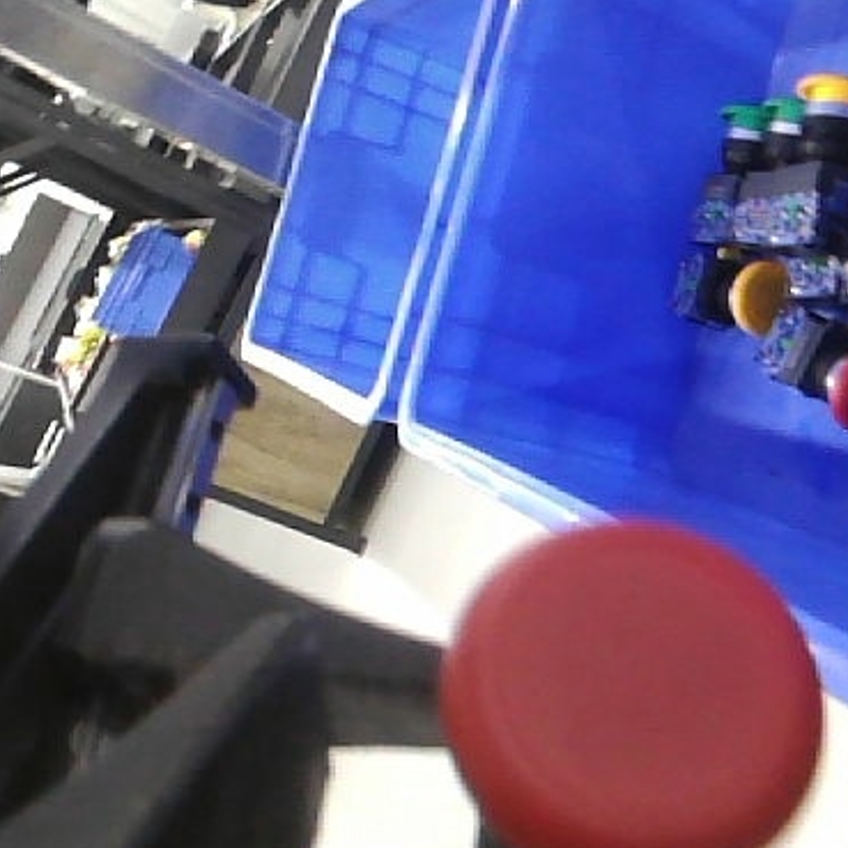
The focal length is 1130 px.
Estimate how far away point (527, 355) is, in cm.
60.1
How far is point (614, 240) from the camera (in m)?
0.617
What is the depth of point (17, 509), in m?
0.185
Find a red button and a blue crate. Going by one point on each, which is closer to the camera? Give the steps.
Red button: at (635, 690), depth: about 10.8 cm
Blue crate: at (352, 251), depth: about 98.0 cm
Compare the depths: 10.8 < 98.0
Closer: red button
